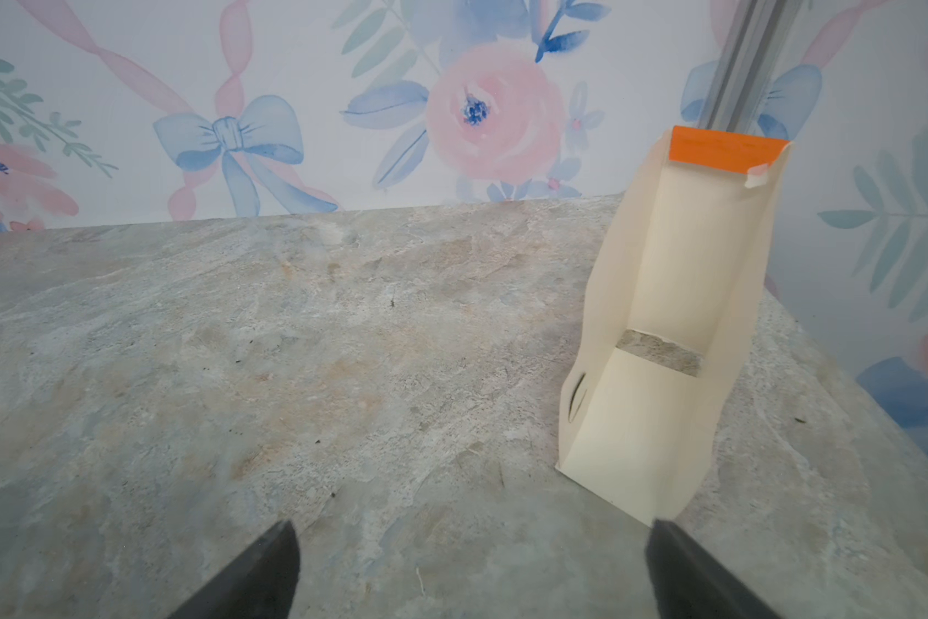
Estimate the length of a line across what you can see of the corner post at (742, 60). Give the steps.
Physical size ≈ 4.7 cm
Edges: (722, 53), (771, 72)
Apparent size = sqrt((771 - 722)^2 + (72 - 53)^2) = 53 px
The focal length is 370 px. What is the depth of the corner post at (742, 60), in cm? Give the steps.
Distance from the camera = focal length * physical size / apparent size = 370 * 4.7 / 53 = 32.8 cm
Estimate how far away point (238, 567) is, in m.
0.082
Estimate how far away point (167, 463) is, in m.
0.215
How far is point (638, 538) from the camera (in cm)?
17.9
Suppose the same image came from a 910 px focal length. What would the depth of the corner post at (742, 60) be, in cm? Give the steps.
Distance from the camera = focal length * physical size / apparent size = 910 * 4.7 / 53 = 80.7 cm
